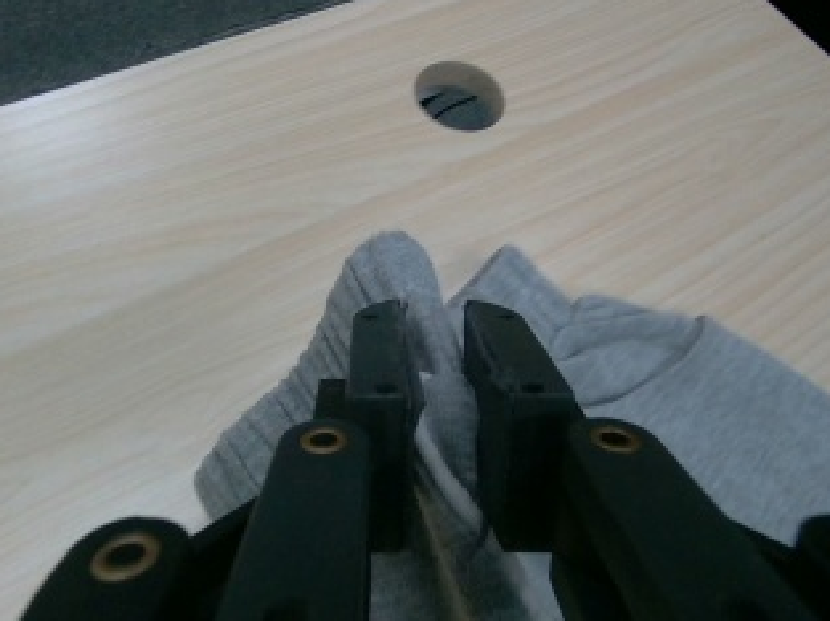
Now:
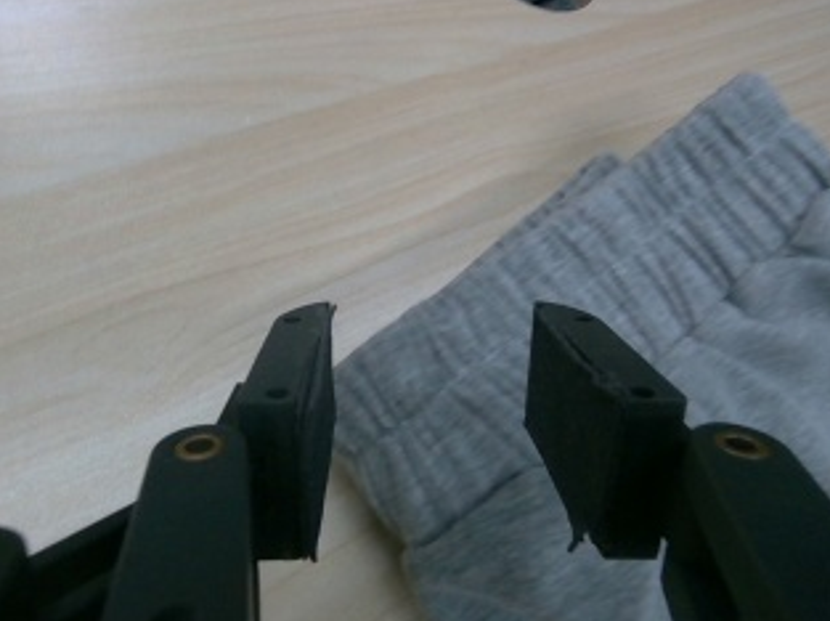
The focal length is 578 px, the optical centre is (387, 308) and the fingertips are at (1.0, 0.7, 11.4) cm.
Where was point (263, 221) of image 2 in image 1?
[259, 321]
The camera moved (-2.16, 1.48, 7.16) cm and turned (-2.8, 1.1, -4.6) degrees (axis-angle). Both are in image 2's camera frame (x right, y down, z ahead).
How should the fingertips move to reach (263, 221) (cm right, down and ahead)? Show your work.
Same point in image 1: (259, 321)
Lens distortion: small
Corrected for the turn = (259, 321) rotated by (2.8, -1.1, 4.6) degrees = (248, 282)
Parallax in y = 282 - 221 = 61 px
Pixels from centre = 282 - 308 = -26 px
Depth = (focal length * move down - pixels from centre * move ahead) / parallax = (578 * 1.48 - (-26) * 7.16) / 61 = (855.44 - (-186.16)) / 61 = 1041.6 / 61 = 17.1 cm
Right of the camera = (x - centre x) * depth / focal length = (263 - 387) * 17.1 / 578 = -3.7 cm
Down from the camera = (y - centre y) * depth / focal length = (221 - 308) * 17.1 / 578 = -2.6 cm
From the fingertips = (right, down, depth) - fingertips = (-3.7, -2.6, 17.1) - (1.0, 0.7, 11.4) = (-4.7, -3.3, 5.7) cm
Is that point where the fingertips would close? no
